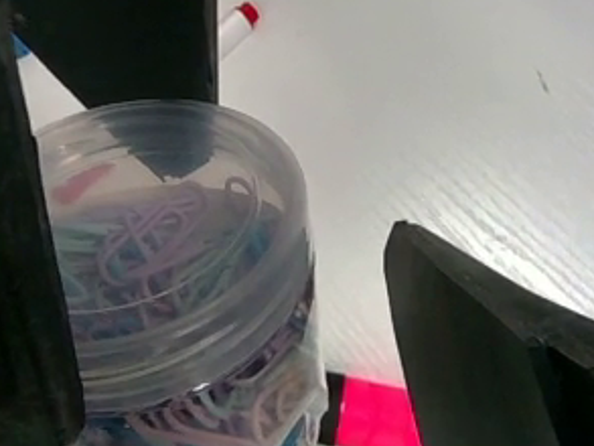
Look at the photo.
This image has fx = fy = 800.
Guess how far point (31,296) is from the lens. 8.2 centimetres.
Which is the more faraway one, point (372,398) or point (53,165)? Point (372,398).
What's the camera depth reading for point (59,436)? 10.0 centimetres.
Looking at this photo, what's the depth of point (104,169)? 12.7 centimetres.
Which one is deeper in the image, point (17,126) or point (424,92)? Point (424,92).
